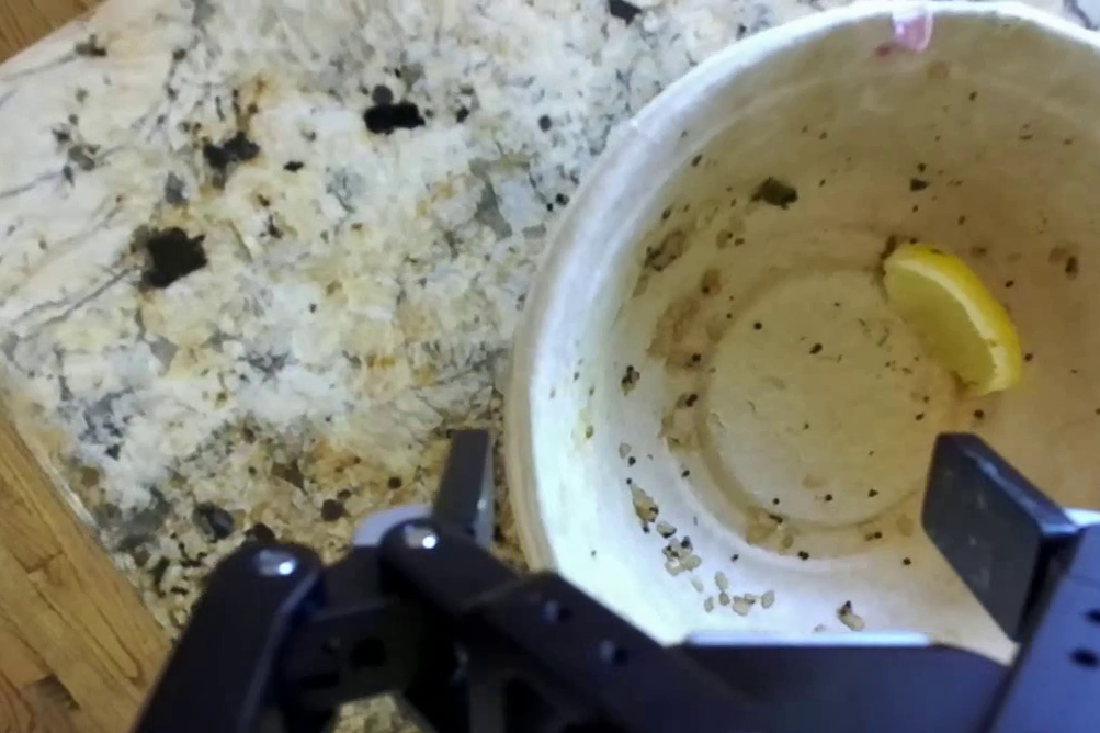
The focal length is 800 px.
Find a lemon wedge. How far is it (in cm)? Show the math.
Pixel: (954, 317)
Opposite edges: (896, 247), (1013, 385)
Apparent size = √((1013 - 896)² + (385 - 247)²) = 181 px
Physical size ≈ 5.5 cm
Depth = focal length × physical size / apparent size = 800 × 5.5 / 181 = 24.3 cm
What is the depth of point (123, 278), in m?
0.24
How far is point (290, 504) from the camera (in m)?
0.25
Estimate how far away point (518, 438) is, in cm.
18.7
